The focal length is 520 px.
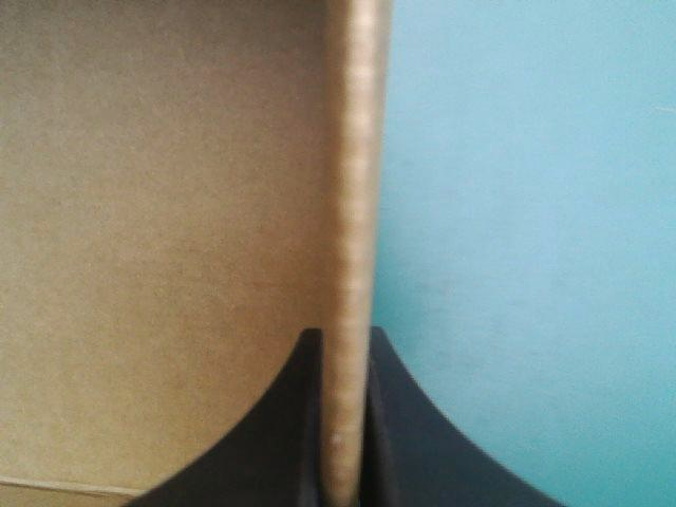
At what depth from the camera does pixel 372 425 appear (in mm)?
82

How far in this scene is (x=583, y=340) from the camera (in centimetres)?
27.6

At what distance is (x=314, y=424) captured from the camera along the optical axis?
0.263ft

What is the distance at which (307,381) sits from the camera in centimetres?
9.3

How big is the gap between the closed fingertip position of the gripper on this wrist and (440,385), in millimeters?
173

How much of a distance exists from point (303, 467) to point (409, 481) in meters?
0.014

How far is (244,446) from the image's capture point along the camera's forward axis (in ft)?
0.240

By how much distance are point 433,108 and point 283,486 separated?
0.247 metres

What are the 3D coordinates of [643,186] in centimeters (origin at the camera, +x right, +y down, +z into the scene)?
(16.1, -2.2, 27.6)

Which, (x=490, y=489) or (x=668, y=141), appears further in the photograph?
(x=668, y=141)

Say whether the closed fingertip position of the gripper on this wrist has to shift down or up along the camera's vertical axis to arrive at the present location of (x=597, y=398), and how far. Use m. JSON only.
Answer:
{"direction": "down", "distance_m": 0.056}

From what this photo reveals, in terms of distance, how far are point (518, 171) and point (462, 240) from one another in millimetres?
47

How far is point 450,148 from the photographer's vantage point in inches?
11.11

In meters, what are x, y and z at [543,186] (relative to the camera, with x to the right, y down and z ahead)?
(0.110, -0.023, 0.279)

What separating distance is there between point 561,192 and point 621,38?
8.3cm

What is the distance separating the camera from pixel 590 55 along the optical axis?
10.78 inches

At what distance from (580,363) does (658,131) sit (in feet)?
0.421

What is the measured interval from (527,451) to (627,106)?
189 millimetres

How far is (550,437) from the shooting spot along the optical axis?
275mm

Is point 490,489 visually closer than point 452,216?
Yes

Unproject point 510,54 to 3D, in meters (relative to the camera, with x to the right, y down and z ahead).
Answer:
(0.092, -0.092, 0.278)

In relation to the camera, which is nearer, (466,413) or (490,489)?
(490,489)

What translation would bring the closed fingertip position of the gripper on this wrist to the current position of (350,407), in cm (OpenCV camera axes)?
(0.1, -0.4, -3.9)

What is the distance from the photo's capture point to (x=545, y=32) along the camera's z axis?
27.5 centimetres

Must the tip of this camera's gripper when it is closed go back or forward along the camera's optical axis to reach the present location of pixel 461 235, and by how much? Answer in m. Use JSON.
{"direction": "forward", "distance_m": 0.158}
